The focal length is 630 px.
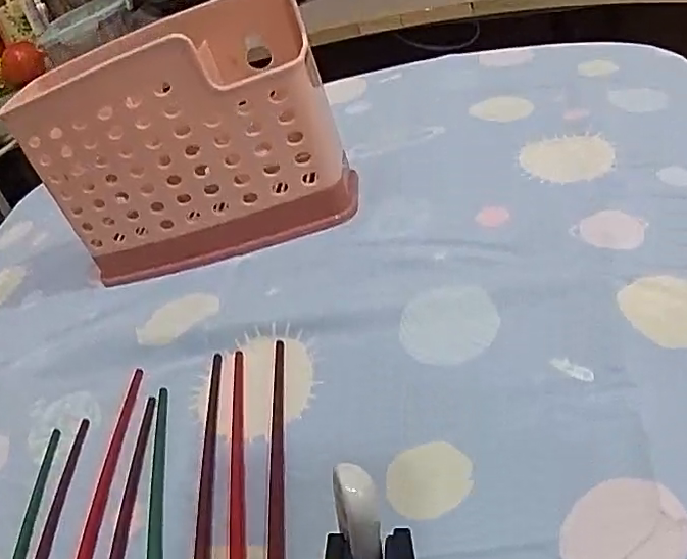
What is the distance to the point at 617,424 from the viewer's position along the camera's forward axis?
0.739ft

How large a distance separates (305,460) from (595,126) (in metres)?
0.299

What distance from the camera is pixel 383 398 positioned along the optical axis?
271mm

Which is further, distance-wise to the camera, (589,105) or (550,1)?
(550,1)

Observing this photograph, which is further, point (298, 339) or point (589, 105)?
point (589, 105)

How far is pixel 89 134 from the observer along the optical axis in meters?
0.345

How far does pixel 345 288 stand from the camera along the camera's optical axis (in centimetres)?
33.3

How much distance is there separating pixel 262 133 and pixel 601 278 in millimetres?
197

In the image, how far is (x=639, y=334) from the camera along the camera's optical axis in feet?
0.839

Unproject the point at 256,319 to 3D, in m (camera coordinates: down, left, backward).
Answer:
(0.021, 0.046, -0.333)

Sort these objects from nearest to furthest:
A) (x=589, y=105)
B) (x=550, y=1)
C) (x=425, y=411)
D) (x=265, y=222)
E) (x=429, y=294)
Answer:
(x=425, y=411) < (x=429, y=294) < (x=265, y=222) < (x=589, y=105) < (x=550, y=1)

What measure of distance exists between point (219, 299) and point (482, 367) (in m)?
0.163

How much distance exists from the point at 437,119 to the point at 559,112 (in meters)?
0.090

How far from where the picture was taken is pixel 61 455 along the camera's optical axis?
0.305 metres

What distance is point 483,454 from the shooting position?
235 millimetres

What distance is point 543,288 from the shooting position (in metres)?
0.293

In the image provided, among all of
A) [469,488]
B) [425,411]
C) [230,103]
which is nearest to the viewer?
[469,488]

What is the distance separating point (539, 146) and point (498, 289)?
142 millimetres

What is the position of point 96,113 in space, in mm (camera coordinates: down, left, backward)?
(-99, 140, -335)

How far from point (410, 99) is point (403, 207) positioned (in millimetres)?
163

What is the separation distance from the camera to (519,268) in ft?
1.010

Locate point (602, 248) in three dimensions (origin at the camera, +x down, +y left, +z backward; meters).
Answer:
(-0.019, -0.131, -0.303)
